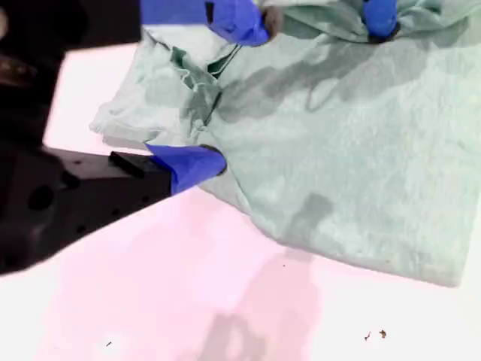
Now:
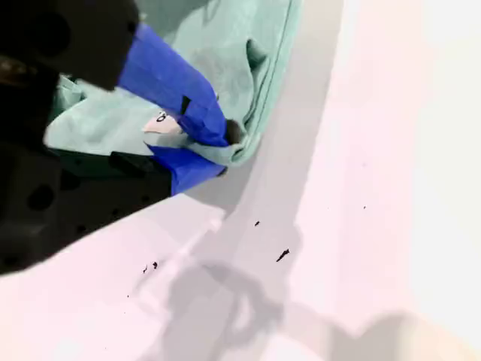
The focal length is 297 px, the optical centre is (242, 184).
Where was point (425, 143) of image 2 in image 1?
out of view
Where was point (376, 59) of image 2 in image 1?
out of view
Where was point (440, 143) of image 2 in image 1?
out of view
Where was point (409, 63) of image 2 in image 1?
out of view
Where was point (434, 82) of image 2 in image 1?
out of view
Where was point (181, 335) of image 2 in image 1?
out of view
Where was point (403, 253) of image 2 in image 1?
out of view
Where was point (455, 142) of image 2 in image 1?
out of view
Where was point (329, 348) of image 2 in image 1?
out of view
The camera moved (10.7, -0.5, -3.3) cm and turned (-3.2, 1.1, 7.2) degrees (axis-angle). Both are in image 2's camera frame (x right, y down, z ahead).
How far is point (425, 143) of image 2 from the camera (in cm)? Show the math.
Same point in image 1: out of view, so can't triangulate
Depth ≈ 11.6 cm
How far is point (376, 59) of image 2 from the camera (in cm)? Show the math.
Same point in image 1: out of view, so can't triangulate
Depth ≈ 13.2 cm
